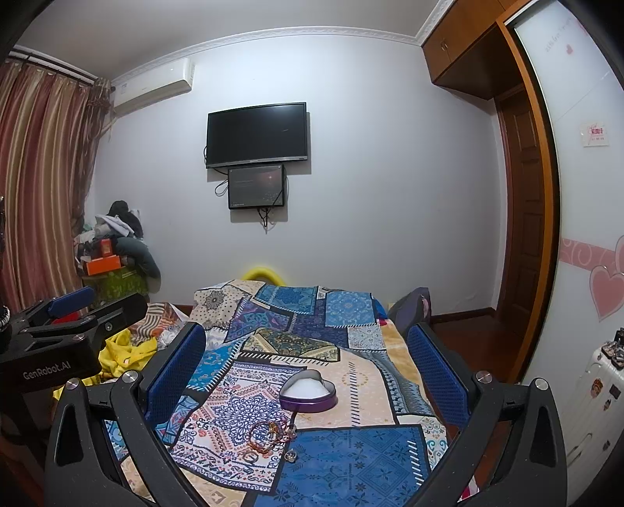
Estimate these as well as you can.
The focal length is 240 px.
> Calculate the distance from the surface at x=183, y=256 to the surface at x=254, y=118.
approx. 1.16 metres
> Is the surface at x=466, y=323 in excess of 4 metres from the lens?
nope
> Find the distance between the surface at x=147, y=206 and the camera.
approx. 1.66 metres
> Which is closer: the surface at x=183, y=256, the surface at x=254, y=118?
the surface at x=254, y=118
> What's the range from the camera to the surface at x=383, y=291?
approx. 1.74 metres
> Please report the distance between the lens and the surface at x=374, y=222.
approx. 1.64 metres
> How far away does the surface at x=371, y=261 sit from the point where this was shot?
approx. 1.70 metres
